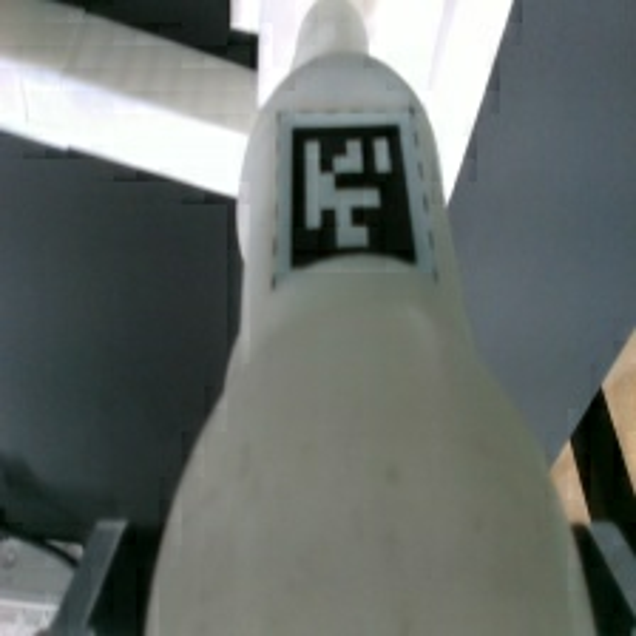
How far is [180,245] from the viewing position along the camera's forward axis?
0.26 meters

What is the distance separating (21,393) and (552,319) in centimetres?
36.0

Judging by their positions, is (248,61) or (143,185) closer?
(248,61)

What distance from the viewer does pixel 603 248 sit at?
0.27m

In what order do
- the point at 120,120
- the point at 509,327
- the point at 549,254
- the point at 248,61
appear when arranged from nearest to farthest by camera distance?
the point at 120,120 → the point at 248,61 → the point at 549,254 → the point at 509,327

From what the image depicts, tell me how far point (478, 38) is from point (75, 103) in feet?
0.55

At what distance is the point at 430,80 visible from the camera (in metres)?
0.19

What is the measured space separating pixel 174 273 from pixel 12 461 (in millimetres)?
187

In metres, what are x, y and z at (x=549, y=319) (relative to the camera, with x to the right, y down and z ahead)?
(0.147, 0.002, 0.292)

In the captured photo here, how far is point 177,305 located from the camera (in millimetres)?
281

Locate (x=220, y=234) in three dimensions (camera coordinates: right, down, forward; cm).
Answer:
(-5.9, -2.6, 25.9)

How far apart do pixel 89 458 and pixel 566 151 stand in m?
0.35

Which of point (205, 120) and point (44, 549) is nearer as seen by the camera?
point (205, 120)

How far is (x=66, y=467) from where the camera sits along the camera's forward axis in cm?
35.1

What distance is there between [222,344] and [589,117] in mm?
224

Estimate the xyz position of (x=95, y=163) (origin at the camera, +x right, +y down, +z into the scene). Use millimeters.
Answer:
(-119, -44, 237)

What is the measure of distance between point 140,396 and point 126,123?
0.15 m

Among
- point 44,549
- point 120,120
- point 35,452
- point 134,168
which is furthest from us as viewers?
point 44,549

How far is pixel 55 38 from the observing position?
191 mm

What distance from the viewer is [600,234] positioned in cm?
26.3

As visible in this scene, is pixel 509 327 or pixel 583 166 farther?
pixel 509 327

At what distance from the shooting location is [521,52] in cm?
21.6

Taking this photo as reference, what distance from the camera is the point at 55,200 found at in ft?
0.80
